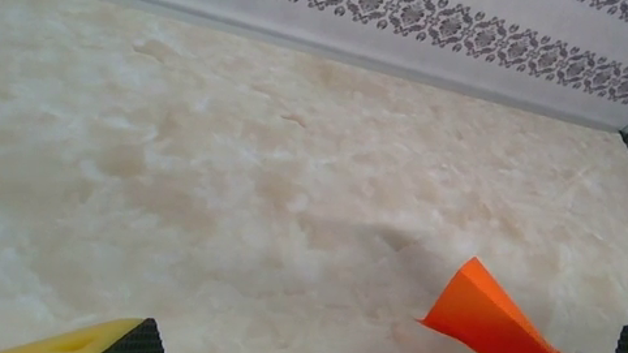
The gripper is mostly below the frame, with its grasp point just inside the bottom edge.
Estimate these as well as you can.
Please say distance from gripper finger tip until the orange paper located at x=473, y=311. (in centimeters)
It measures 30.0 cm.

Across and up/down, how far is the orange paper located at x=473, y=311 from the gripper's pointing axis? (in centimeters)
Move the gripper 6.3 cm to the right and 19.3 cm down.

